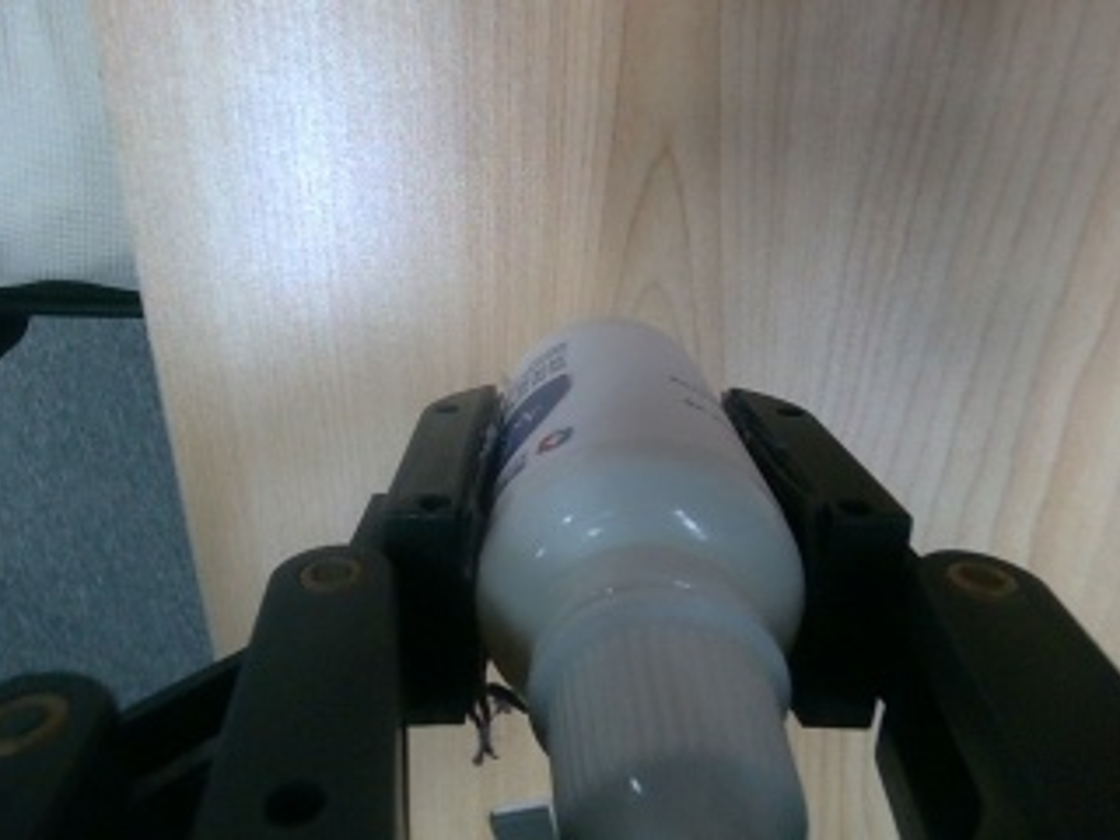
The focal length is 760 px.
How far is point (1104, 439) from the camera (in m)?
0.201
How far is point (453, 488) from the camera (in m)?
0.082
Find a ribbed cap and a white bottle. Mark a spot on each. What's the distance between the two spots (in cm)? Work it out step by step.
Ribbed cap: at (663, 670), depth ≈ 6.0 cm
White bottle: at (642, 575), depth ≈ 6.7 cm
Offset across the image ≈ 0.6 cm
Depth offset = 6.7 - 6.0 = 0.7 cm
Total distance = √(offset across the image² + depth offset²) = √(0.6² + 0.7²) = 0.9 cm
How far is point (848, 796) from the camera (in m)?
0.255
